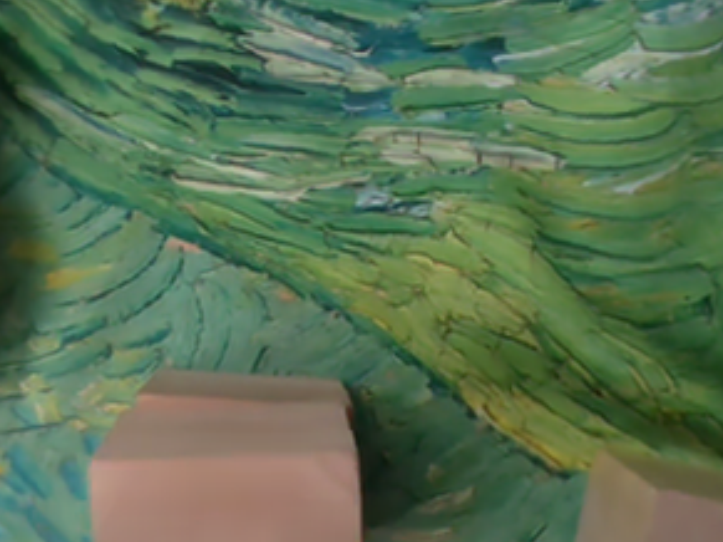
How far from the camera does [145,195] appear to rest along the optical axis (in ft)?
1.166

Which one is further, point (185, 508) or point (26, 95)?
point (26, 95)

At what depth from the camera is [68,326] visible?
355mm

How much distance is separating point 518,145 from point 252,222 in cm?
8.8

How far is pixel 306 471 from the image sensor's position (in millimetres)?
248

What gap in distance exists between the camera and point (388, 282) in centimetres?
36.2

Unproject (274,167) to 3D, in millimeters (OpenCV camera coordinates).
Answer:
(-28, -33, 358)

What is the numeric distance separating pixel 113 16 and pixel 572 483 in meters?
0.210

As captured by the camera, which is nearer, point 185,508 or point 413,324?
point 185,508

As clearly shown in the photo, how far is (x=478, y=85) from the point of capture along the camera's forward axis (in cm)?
36.2

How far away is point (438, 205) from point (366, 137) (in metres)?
0.031

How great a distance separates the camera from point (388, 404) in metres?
0.364

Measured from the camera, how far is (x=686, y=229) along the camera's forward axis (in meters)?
0.367

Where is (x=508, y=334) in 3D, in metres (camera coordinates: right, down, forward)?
(0.046, 0.020, 0.363)

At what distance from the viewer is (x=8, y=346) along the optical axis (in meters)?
0.354

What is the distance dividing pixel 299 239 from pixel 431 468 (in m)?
0.085

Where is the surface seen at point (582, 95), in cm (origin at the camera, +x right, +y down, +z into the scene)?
(6.9, -5.5, 36.3)

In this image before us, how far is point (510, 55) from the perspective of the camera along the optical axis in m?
0.362

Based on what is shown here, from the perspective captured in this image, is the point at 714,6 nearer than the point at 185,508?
No
